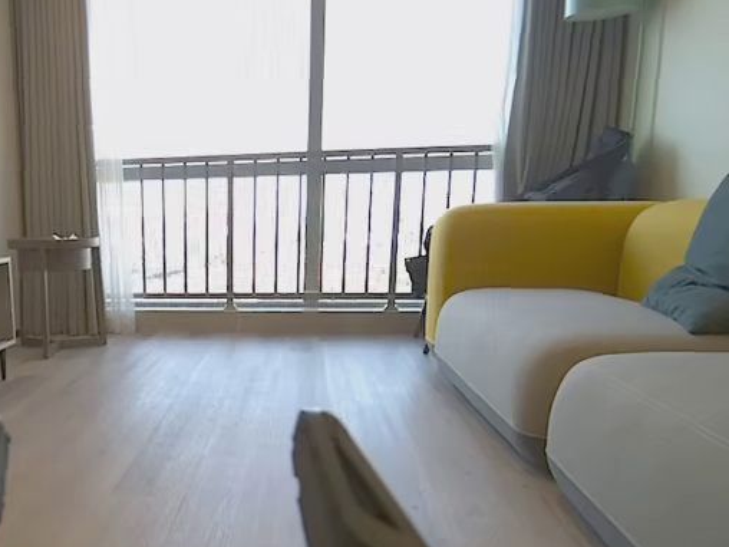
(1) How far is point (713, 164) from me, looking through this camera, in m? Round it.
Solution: about 2.84 meters
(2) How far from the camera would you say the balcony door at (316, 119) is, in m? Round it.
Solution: about 3.65 meters
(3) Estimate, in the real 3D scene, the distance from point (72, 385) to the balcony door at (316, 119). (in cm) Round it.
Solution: about 185 centimeters
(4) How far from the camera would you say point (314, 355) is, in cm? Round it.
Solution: about 310 centimeters
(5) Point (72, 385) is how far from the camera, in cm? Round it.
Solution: about 247 centimeters
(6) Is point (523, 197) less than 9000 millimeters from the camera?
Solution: yep
